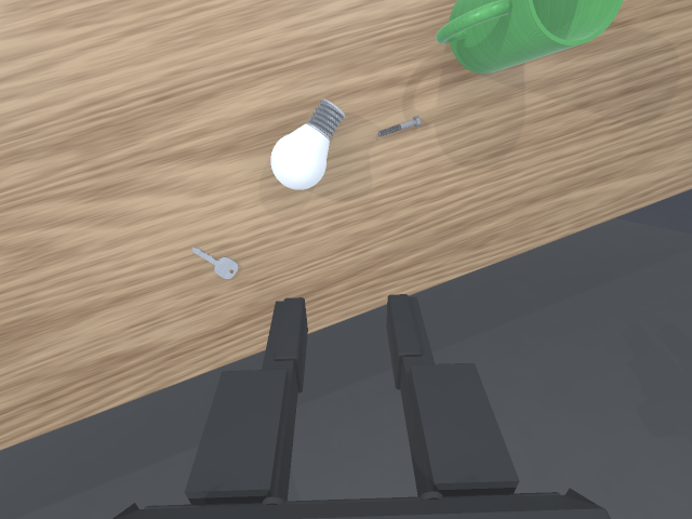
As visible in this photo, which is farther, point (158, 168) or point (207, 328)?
point (207, 328)

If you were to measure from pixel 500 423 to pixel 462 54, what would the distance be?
554 millimetres

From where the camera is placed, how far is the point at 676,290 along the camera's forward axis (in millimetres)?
801

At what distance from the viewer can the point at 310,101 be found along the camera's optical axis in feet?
1.154

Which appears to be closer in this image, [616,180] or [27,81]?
[27,81]

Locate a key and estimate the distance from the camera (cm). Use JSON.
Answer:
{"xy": [220, 265], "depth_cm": 37.4}

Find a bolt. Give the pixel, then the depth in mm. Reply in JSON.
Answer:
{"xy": [400, 127], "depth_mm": 369}

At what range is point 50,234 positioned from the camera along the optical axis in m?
0.338

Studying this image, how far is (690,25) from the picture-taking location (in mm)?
409

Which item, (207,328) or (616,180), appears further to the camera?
(616,180)

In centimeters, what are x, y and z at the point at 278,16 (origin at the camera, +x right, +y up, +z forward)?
(-5.8, 20.9, 32.8)

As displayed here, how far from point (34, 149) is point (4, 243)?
88 millimetres

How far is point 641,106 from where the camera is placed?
16.70 inches

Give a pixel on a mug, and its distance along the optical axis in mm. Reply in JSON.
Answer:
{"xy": [521, 29], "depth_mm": 276}

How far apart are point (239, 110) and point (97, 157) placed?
128mm

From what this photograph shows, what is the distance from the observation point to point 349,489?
596mm

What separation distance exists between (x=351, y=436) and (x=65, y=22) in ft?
2.246

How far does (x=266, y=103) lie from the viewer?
34.5 cm

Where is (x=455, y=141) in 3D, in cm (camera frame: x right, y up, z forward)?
(11.3, 12.2, 39.1)

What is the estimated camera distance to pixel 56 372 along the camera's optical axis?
373 mm

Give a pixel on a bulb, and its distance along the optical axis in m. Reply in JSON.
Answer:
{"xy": [306, 148], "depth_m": 0.318}
